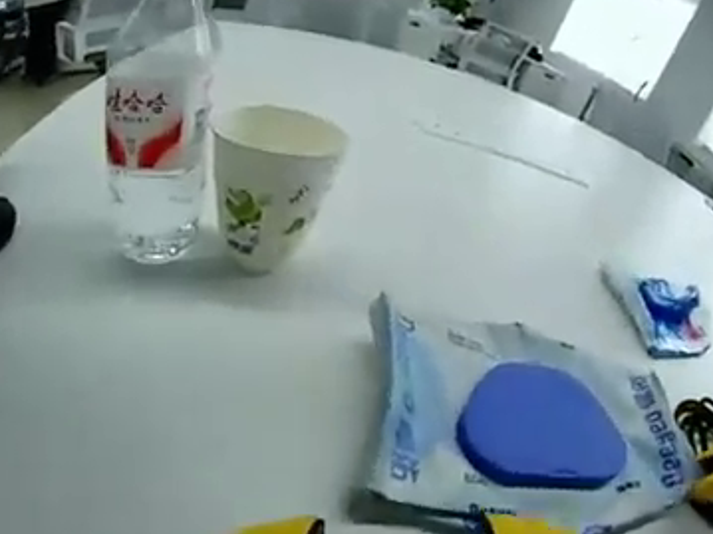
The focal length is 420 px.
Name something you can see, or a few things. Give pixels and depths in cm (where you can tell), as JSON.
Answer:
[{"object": "water bottle", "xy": [157, 110]}, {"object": "round white table", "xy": [50, 400], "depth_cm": 14.9}, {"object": "paper cup", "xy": [273, 179], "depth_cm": 19.9}, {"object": "blue snack pack", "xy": [658, 310], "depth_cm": 31.2}, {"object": "coiled black cable", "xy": [708, 421]}]

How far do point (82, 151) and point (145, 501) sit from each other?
0.313m

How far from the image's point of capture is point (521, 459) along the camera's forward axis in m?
0.171

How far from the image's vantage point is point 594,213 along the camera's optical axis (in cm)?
49.5

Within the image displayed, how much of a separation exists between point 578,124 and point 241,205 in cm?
117.1

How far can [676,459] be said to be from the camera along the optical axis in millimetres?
182

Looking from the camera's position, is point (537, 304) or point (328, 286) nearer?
point (328, 286)

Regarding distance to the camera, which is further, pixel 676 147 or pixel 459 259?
pixel 676 147

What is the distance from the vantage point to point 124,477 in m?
0.135

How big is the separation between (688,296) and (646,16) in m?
4.068

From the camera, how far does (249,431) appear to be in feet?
0.548

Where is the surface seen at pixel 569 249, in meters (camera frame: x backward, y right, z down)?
(-0.382, 0.210, -0.024)

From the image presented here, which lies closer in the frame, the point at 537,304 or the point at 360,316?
the point at 360,316

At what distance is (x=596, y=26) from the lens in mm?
3321

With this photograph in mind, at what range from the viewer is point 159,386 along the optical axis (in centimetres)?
17.2

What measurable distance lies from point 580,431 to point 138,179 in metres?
0.268

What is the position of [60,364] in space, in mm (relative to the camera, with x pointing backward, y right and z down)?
(-164, -146, 39)

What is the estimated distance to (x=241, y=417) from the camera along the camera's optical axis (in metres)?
0.171
